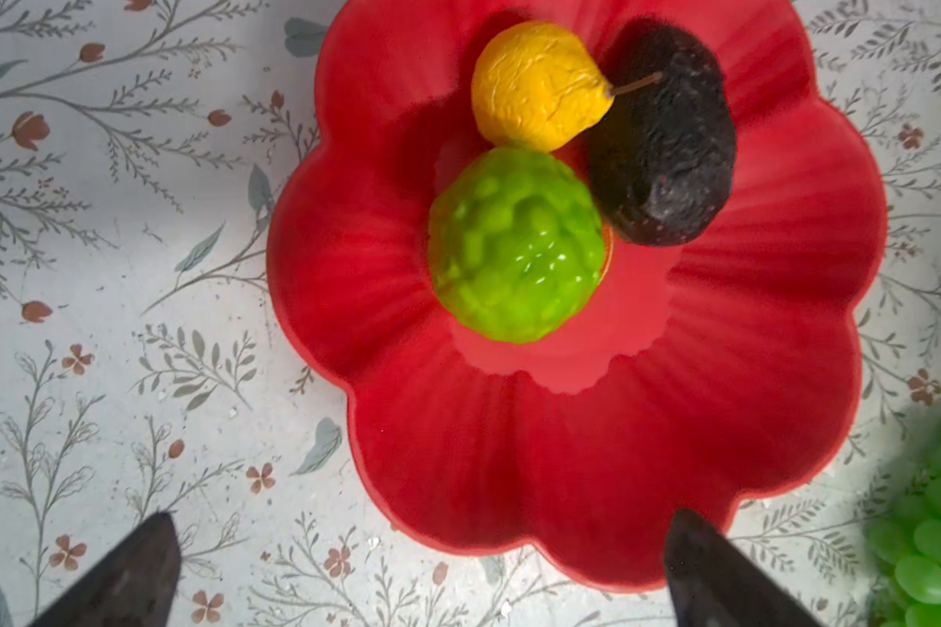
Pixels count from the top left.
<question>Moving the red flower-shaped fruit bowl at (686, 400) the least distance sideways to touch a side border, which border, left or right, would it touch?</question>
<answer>right</answer>
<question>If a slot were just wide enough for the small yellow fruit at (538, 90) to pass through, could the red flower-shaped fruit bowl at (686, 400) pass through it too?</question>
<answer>no</answer>
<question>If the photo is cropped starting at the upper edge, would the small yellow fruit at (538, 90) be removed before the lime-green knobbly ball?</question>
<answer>yes</answer>
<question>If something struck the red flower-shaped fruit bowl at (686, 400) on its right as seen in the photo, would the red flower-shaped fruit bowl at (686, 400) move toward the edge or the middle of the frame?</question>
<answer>the middle</answer>
